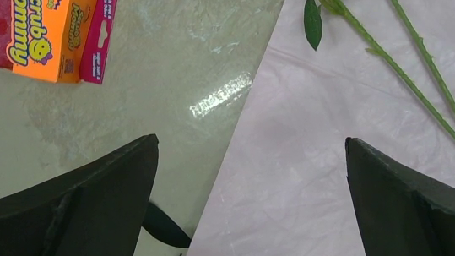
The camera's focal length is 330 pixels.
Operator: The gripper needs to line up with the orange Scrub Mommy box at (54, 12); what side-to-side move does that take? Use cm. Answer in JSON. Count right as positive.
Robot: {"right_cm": -18.1}
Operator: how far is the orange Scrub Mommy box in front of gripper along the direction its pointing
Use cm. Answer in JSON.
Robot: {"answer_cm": 16.4}
